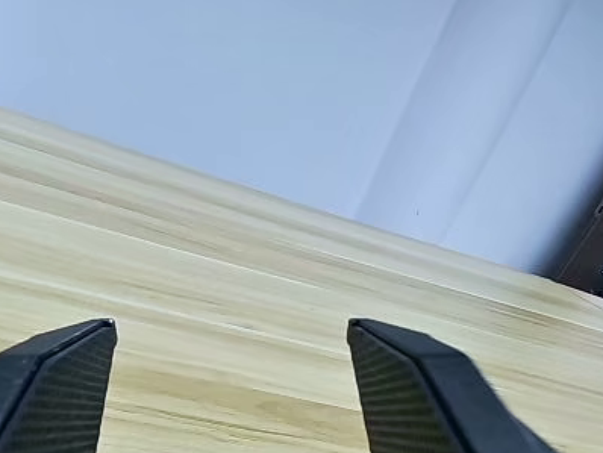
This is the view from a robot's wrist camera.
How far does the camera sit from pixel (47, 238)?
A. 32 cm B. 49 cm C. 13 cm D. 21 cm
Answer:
A
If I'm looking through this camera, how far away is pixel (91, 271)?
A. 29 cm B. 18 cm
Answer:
A
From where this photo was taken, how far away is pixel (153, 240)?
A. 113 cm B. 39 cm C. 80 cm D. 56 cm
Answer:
B
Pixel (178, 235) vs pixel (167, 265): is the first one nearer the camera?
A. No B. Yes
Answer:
A
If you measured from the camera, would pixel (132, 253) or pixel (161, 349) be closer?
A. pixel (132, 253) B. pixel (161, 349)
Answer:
B
